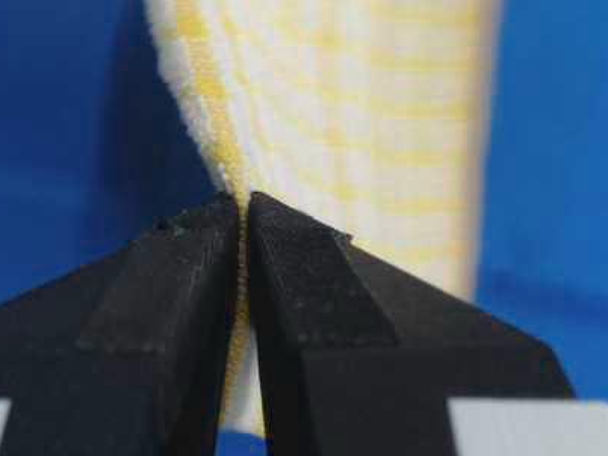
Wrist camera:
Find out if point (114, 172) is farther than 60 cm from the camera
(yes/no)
no
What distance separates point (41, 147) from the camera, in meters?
around 0.252 m
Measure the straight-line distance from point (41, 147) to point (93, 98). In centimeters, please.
around 1.9 cm
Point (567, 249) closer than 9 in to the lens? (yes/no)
no
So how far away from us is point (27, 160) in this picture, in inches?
around 9.9 in
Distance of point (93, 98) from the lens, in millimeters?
around 255 mm
